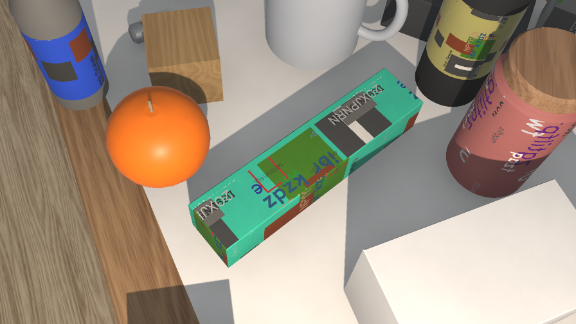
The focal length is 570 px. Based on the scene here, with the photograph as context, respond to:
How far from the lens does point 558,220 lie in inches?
14.36

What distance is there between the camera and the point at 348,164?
1.469 feet

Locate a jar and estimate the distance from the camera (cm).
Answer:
[517, 114], 37.2 cm

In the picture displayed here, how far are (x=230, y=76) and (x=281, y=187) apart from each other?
0.14m

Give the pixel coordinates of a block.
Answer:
(184, 53)

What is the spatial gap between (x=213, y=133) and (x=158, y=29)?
0.10 m

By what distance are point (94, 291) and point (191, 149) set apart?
0.89m

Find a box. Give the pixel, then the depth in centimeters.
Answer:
(303,166), 43.1 centimeters

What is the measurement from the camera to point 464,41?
0.44 m

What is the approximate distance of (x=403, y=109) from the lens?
1.513ft

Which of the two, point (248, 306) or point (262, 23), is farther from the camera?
point (262, 23)

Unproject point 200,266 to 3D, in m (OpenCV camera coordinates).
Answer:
(-0.066, 0.079, 0.428)

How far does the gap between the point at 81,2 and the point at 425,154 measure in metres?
0.35

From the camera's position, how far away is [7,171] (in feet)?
4.32

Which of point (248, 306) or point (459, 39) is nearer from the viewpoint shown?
point (248, 306)

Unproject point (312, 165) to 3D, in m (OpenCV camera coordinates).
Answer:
(0.018, 0.003, 0.432)

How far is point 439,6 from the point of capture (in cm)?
50.7

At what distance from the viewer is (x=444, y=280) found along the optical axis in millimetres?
341

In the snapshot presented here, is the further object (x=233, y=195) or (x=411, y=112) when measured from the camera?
(x=411, y=112)

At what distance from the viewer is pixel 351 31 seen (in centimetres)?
49.7
